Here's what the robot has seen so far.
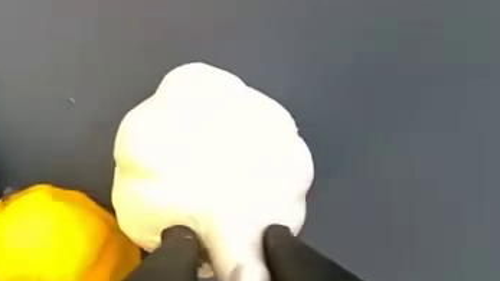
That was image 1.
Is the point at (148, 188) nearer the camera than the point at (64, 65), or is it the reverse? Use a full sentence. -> Checking the point at (148, 188) against the point at (64, 65), the one with less depth is the point at (148, 188).
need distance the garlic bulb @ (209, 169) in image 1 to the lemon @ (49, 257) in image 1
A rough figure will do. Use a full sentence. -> The real-world distance between the garlic bulb @ (209, 169) in image 1 and the lemon @ (49, 257) in image 1 is approximately 6 cm.
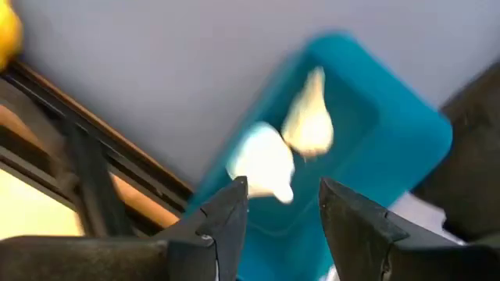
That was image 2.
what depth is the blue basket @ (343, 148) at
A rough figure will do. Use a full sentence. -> By my estimate, the blue basket @ (343, 148) is 24 cm from the camera.
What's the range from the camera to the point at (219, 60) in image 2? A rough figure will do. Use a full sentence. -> Measured from the camera, the point at (219, 60) in image 2 is 21 cm away.
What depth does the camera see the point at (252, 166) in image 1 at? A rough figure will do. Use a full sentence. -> The camera sees the point at (252, 166) in image 1 at a depth of 12 cm.
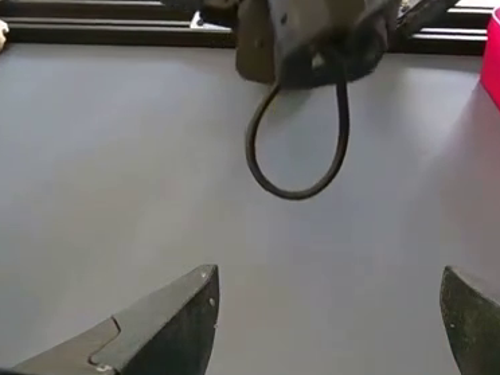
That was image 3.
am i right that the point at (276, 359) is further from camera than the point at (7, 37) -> No
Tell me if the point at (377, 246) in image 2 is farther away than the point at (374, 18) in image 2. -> No
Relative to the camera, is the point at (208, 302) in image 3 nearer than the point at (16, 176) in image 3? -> Yes
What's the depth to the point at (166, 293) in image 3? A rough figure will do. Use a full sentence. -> Looking through the camera, the point at (166, 293) in image 3 is about 9 cm away.
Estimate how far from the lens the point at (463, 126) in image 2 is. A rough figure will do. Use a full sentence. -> The point at (463, 126) in image 2 appears at a camera distance of 25 cm.
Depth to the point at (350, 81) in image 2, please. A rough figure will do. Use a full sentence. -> The point at (350, 81) in image 2 has a depth from the camera of 22 cm.
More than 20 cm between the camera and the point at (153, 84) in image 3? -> Yes
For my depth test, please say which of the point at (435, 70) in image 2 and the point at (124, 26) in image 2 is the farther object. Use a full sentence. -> Of the pair the point at (435, 70) in image 2 and the point at (124, 26) in image 2, the one farther out is the point at (435, 70) in image 2.
